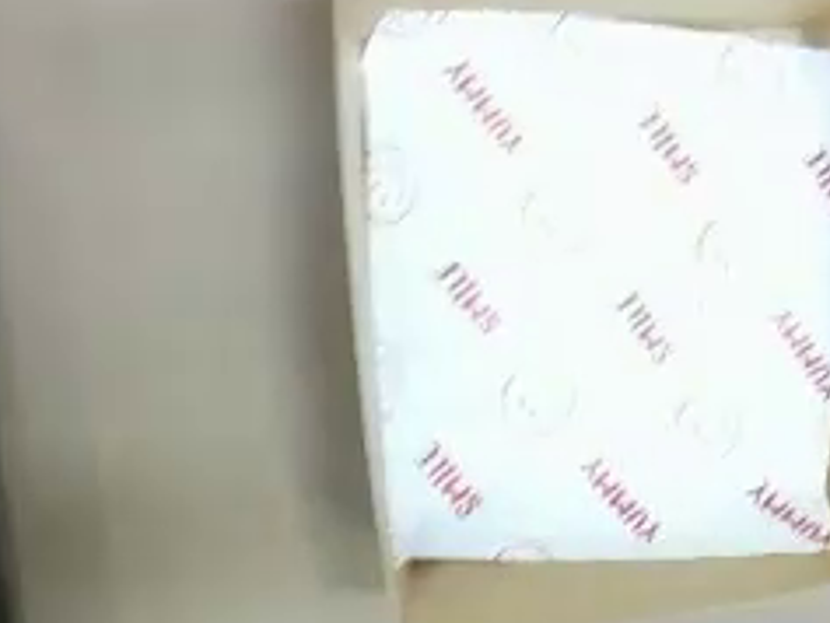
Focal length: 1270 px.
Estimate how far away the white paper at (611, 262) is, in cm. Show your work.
Real size ≈ 13.2 cm
Endpoints: (611, 22), (611, 558)
Size in the image = 558 - 22 = 536 px
Depth = focal length · real size / size in the image = 1270 · 13.2 / 536 = 31.3 cm
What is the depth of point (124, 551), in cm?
30.4
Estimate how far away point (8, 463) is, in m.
0.298
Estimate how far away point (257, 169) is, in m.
0.286
